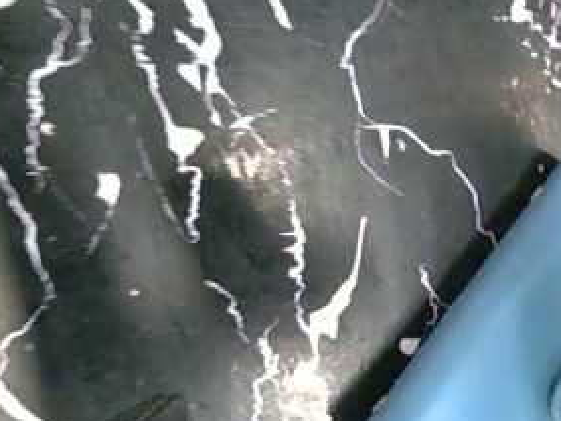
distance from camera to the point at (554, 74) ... 0.22 meters
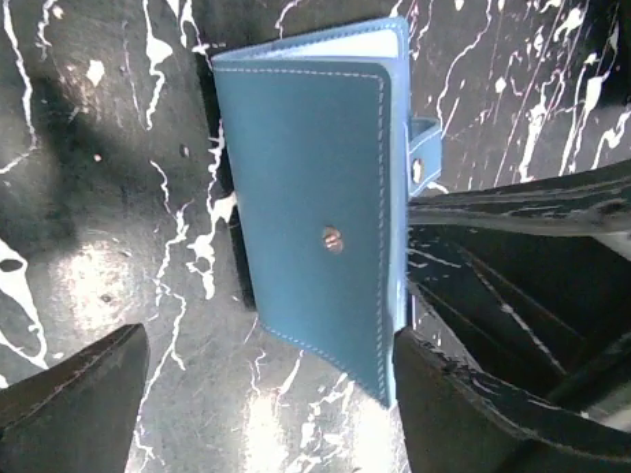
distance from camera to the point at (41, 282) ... 0.17 meters
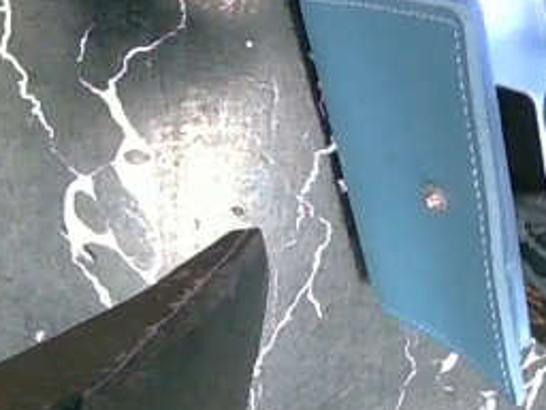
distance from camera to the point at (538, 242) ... 0.20 meters
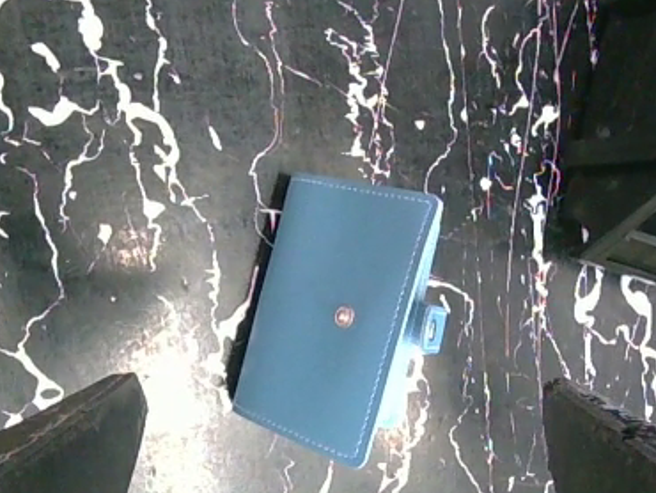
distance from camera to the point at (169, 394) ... 0.29 meters
